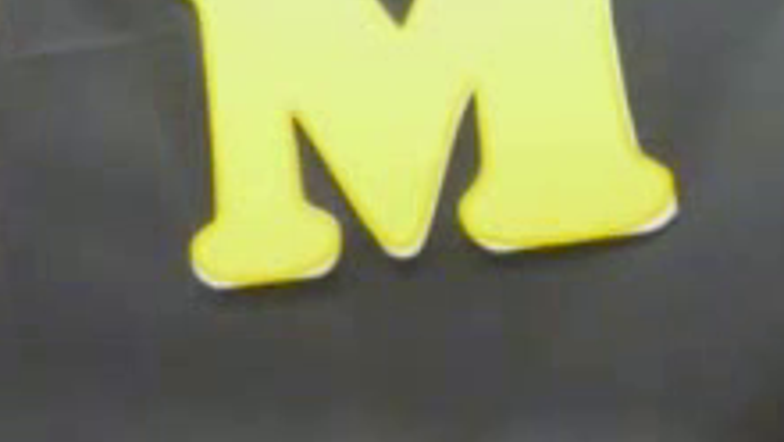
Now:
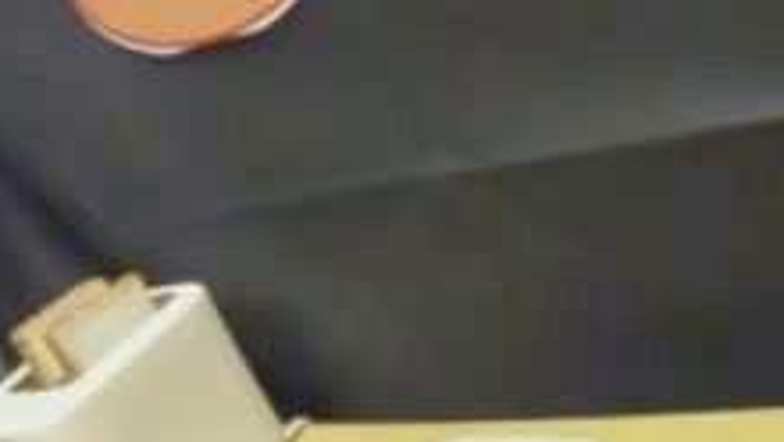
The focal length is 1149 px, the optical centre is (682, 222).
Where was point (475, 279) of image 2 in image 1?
out of view
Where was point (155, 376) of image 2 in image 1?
out of view
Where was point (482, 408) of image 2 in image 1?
out of view
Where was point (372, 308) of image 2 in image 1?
out of view
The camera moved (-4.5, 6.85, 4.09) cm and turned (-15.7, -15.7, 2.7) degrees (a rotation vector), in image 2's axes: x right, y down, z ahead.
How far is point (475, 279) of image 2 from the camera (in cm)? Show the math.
Same point in image 1: out of view, so can't triangulate
Depth by eye ≈ 89.9 cm
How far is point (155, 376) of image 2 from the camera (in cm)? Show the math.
Same point in image 1: out of view, so can't triangulate
Depth by eye ≈ 74.9 cm
